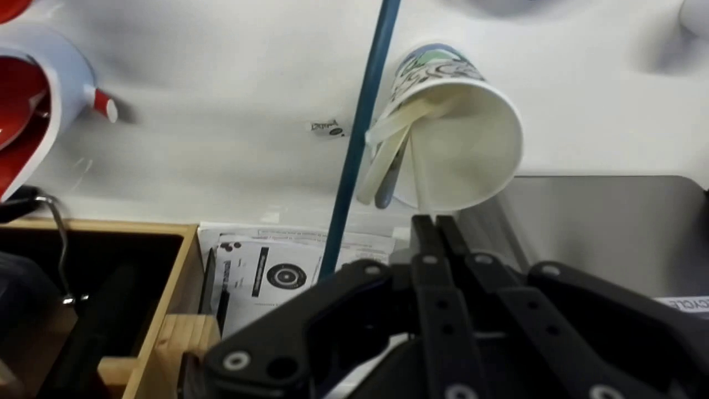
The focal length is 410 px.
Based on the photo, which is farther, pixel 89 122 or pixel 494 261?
pixel 89 122

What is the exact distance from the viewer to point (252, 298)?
0.48m

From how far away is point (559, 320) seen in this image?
9.2cm

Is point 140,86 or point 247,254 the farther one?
point 247,254

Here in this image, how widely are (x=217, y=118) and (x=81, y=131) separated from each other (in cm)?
11.5

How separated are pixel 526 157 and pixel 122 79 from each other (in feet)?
1.15

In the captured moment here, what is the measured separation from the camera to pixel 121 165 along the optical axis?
0.36 m

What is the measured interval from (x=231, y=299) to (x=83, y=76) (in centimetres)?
27.9

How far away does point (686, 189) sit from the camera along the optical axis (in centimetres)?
38.8

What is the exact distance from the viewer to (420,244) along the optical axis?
142 millimetres

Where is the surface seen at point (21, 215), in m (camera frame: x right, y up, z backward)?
(-0.306, -0.013, -0.372)

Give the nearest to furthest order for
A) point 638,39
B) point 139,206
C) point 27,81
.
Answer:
point 27,81 < point 638,39 < point 139,206

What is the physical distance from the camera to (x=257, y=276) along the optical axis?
45.9cm

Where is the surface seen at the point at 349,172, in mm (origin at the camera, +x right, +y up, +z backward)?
(-4, 15, -215)

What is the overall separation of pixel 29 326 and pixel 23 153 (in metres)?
0.24

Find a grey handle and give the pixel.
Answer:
[391, 185]

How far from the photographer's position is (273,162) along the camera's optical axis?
0.37 metres

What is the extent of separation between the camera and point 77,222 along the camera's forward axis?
1.302ft
